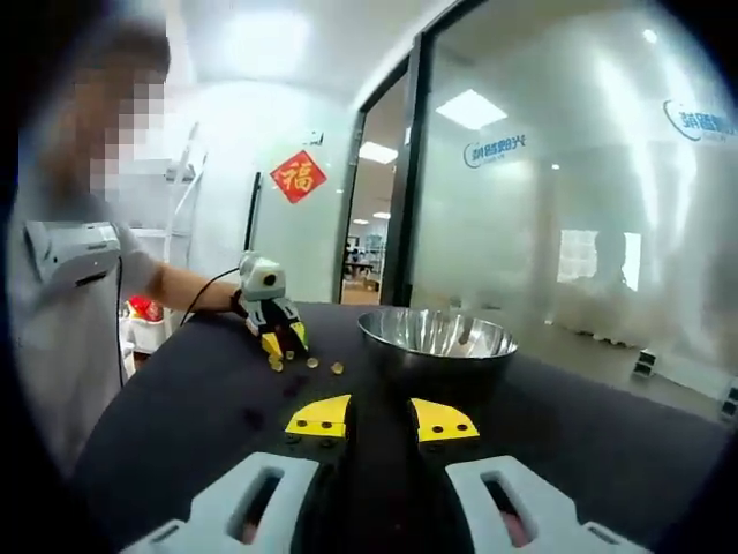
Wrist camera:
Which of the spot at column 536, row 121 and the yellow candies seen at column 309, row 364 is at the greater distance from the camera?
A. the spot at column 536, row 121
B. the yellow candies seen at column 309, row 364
A.
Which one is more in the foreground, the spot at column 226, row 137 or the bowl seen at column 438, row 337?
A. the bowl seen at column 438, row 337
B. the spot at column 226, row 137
A.
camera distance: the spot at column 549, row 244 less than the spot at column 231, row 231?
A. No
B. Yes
B.
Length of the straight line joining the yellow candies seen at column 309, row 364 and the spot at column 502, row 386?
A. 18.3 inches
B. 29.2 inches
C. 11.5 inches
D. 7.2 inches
C.
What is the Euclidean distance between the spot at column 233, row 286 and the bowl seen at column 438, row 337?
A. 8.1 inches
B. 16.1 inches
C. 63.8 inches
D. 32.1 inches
B.
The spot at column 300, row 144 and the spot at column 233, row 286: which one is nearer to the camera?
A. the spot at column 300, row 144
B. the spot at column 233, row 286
B.
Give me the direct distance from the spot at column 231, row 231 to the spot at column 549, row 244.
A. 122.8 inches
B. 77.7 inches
B.
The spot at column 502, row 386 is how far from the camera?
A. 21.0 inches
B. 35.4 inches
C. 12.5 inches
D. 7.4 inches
C.
